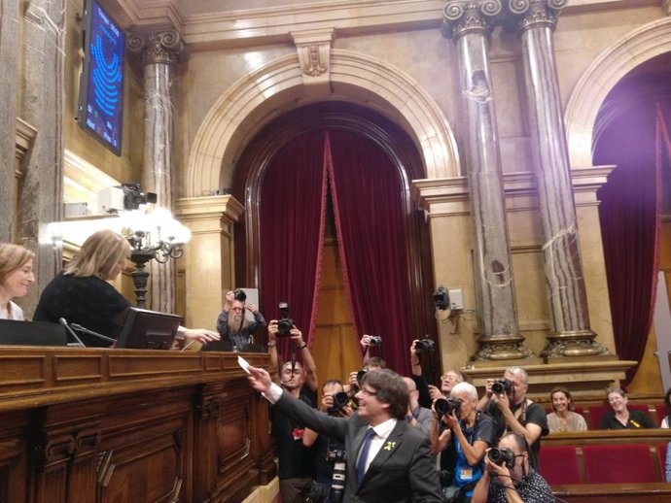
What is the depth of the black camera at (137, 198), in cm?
536.7
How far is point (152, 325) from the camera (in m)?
2.42
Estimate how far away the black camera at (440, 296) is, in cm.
596.1
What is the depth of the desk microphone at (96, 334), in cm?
231.7
